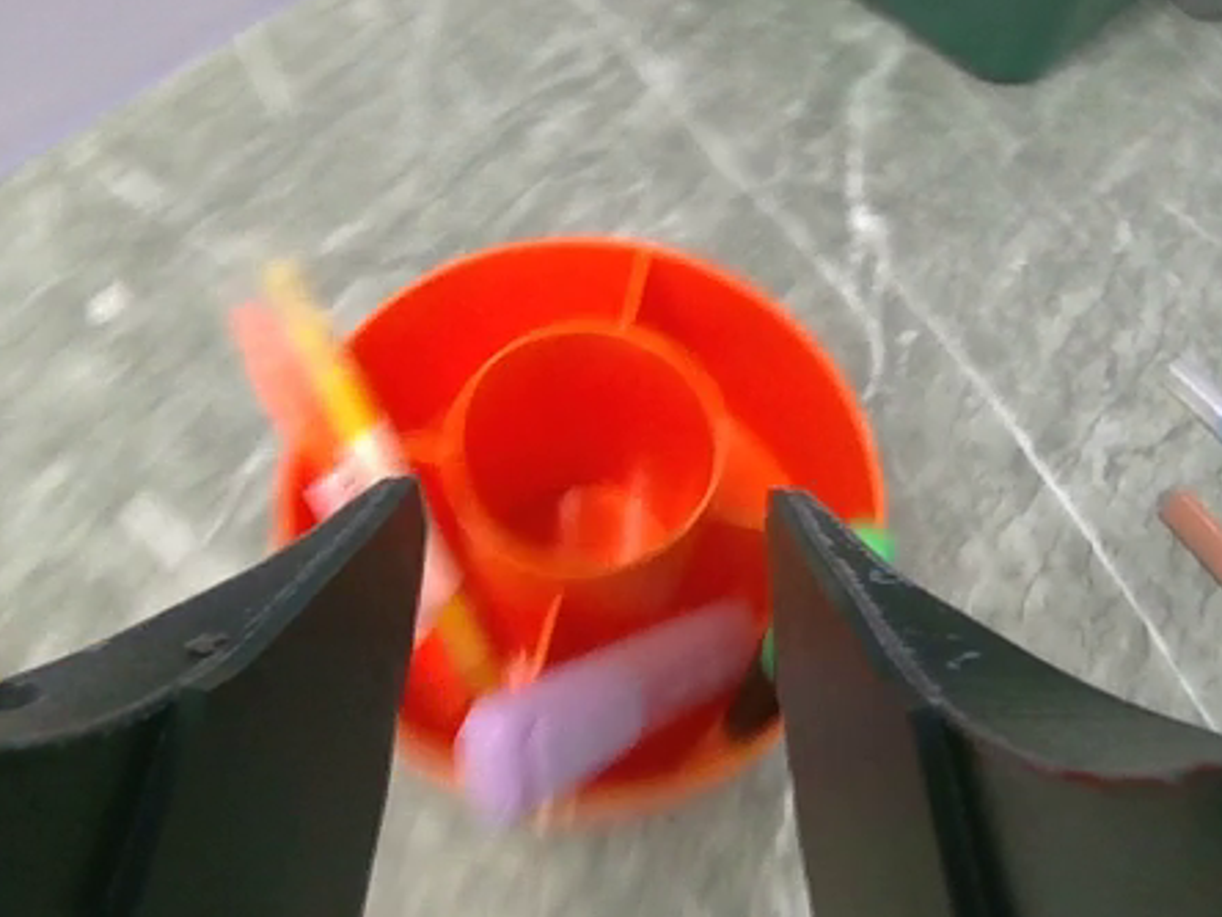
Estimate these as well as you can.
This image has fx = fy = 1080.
Q1. How much is the distance from the pink tube located at (535,739) to the blue-capped pen located at (1195,389) in cm?
A1. About 28.8 cm.

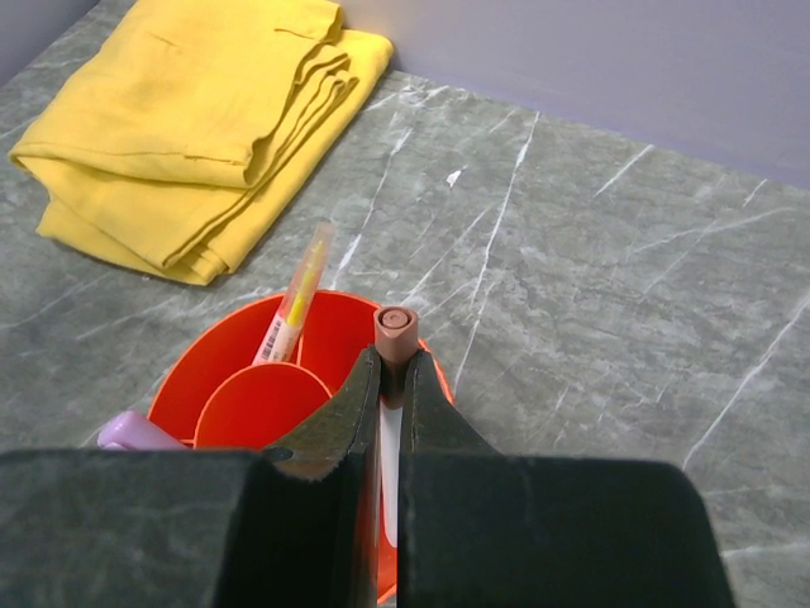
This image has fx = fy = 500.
Q2. How much is the distance from the yellow highlighter located at (282,335) to the brown cap located at (395,323) in cm?
A2. About 11.5 cm.

